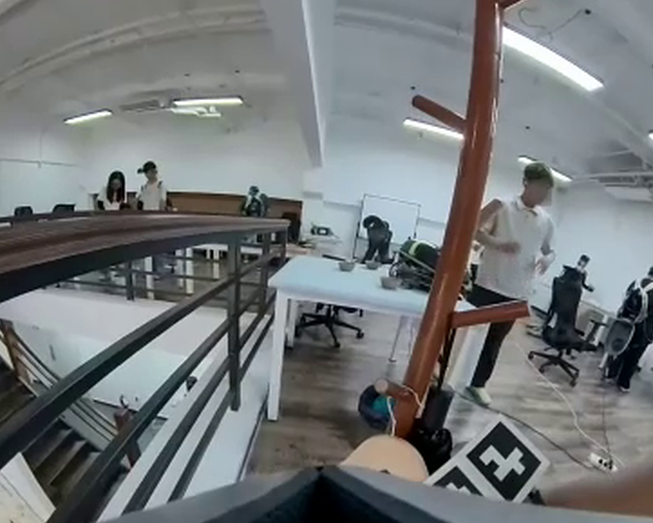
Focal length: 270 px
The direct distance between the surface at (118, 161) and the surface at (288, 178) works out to 11.9 feet.
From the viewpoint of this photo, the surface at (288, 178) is 17.8 feet away.
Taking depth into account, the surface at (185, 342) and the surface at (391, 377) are 5.9 feet apart.
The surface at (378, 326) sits 9.7 feet from the camera.
